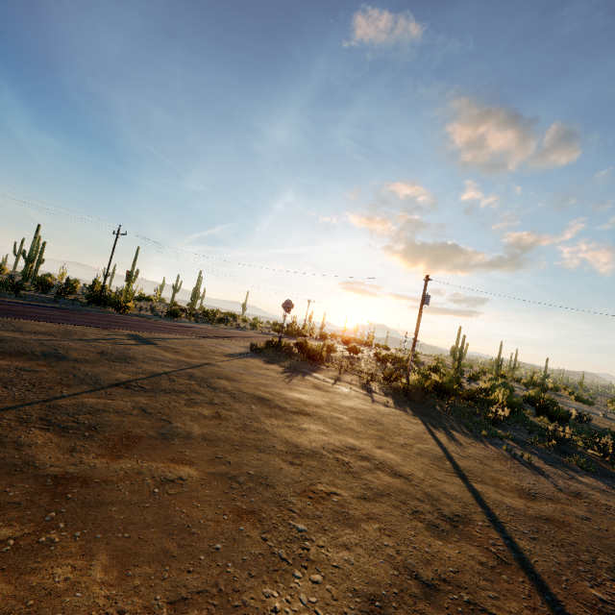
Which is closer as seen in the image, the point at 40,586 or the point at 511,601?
the point at 40,586

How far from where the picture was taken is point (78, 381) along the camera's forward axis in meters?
9.34

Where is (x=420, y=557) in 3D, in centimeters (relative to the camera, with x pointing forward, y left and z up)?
(491, -180, -400)

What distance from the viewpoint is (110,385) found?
953cm

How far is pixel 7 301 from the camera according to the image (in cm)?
2072

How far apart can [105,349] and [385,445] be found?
12.2 m

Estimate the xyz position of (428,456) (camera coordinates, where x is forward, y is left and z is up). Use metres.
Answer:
(9.66, -3.79, -4.69)

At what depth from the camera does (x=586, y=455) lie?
15305mm

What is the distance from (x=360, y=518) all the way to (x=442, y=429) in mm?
9679

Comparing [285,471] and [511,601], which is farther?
[285,471]

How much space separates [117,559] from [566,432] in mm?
19683

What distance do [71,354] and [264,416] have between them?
7.94 meters

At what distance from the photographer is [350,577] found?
420cm

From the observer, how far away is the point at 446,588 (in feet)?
14.5

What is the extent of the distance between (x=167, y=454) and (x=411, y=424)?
1033 centimetres

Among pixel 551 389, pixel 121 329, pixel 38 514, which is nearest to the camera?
pixel 38 514

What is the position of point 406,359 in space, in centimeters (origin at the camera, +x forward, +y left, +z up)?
(5138, -1662, -875)

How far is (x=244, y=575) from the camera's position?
3893mm

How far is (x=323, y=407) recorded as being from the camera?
12516 mm

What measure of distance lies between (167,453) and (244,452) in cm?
168

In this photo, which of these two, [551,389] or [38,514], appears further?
[551,389]

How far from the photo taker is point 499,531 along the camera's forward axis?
6.23 meters

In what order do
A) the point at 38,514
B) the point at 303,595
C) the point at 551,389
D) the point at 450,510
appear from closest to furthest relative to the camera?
the point at 303,595
the point at 38,514
the point at 450,510
the point at 551,389
